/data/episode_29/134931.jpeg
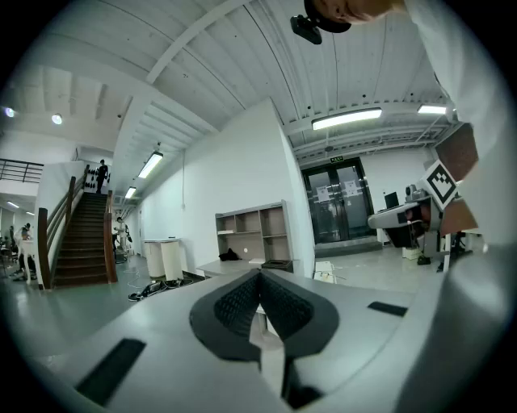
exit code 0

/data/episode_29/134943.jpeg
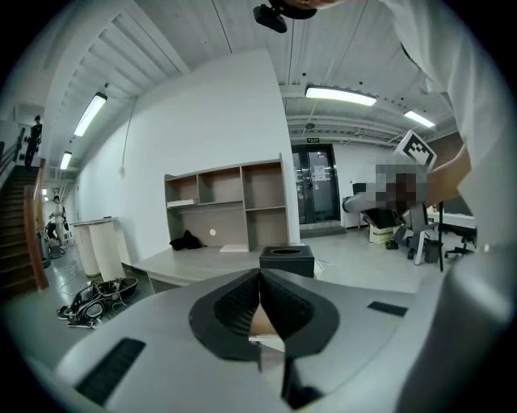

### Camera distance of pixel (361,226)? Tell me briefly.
I'd estimate 2.92 metres.

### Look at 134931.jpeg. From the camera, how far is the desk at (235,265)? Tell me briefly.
1.22 metres from the camera.

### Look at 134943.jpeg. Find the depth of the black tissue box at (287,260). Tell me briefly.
Estimated at 0.43 metres.

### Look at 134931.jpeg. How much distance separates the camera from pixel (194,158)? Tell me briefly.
About 2.13 metres.

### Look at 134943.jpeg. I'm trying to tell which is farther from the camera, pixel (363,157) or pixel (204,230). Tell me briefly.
I'd go with pixel (363,157).

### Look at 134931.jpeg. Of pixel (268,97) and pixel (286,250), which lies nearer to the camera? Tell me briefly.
I'd say pixel (286,250).

